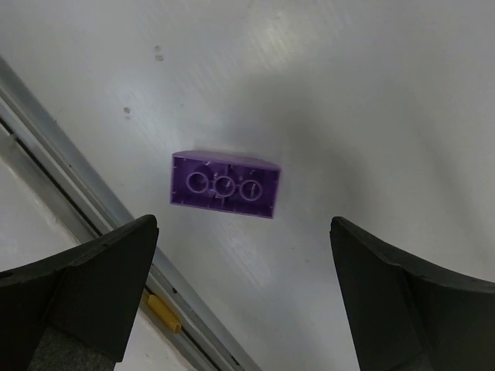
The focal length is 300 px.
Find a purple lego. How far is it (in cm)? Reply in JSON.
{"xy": [213, 181], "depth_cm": 18.1}
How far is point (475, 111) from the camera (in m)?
0.178
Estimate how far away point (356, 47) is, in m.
0.171
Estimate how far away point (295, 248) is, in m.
0.213
